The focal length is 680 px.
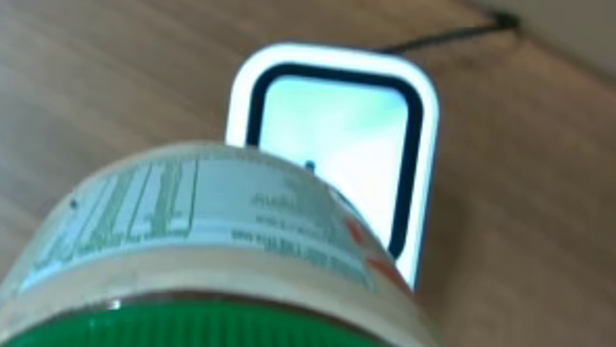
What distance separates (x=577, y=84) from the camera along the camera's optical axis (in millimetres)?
416

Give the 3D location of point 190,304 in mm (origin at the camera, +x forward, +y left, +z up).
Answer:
(68, 12, -13)

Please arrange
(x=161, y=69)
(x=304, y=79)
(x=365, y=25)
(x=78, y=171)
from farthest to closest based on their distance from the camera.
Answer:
(x=365, y=25)
(x=161, y=69)
(x=78, y=171)
(x=304, y=79)

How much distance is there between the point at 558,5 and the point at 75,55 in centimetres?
26.5

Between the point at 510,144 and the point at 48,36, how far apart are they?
26.5cm

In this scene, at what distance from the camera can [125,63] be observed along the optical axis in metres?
0.368

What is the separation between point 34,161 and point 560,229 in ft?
0.937

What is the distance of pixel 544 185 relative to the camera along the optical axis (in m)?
0.393

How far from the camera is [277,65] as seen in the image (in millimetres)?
286

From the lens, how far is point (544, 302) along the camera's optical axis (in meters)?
0.374

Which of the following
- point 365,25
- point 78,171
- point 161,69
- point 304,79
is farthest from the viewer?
point 365,25

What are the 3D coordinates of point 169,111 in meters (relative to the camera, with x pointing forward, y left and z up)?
(0.365, 0.076, 0.034)

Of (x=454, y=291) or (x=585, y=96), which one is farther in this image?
(x=585, y=96)

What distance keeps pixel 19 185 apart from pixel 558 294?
290 mm

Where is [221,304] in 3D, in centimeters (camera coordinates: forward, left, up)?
(6.9, 0.9, -1.4)

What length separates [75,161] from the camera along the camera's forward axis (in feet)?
1.140

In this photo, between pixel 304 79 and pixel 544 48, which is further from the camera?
pixel 544 48

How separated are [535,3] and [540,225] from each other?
123mm

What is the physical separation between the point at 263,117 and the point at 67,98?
13.4 centimetres

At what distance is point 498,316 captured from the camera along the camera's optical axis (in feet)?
1.204

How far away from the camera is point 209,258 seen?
75mm

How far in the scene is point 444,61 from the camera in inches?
15.93

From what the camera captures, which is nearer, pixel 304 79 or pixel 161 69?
pixel 304 79
